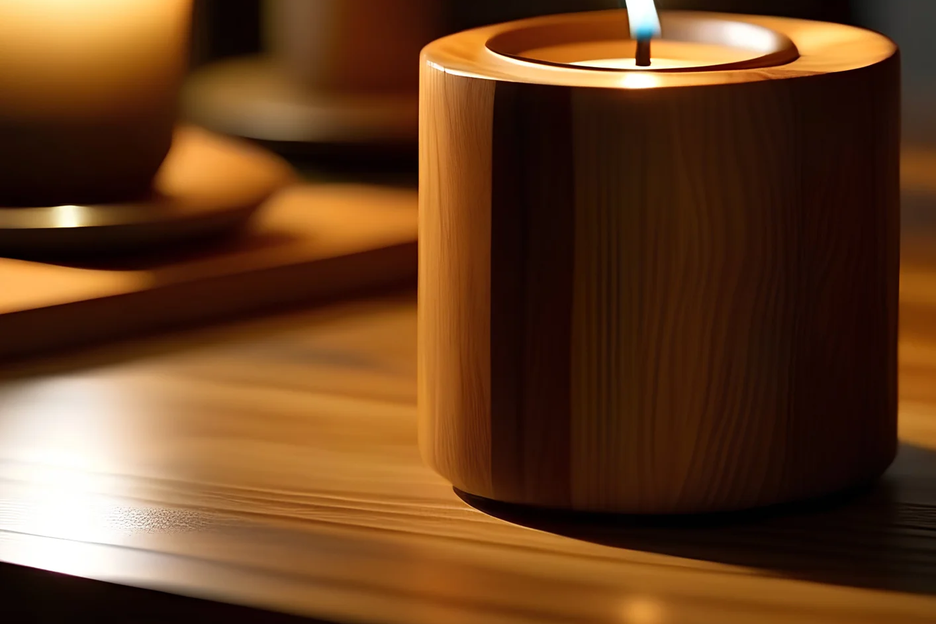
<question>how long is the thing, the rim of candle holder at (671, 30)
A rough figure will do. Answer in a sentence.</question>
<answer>At its longest, the rim of candle holder at (671, 30) measures roughly 53 mm.</answer>
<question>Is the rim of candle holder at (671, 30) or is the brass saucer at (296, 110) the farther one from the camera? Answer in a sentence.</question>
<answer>Between the rim of candle holder at (671, 30) and the brass saucer at (296, 110), the one lying at greater depth is the brass saucer.</answer>
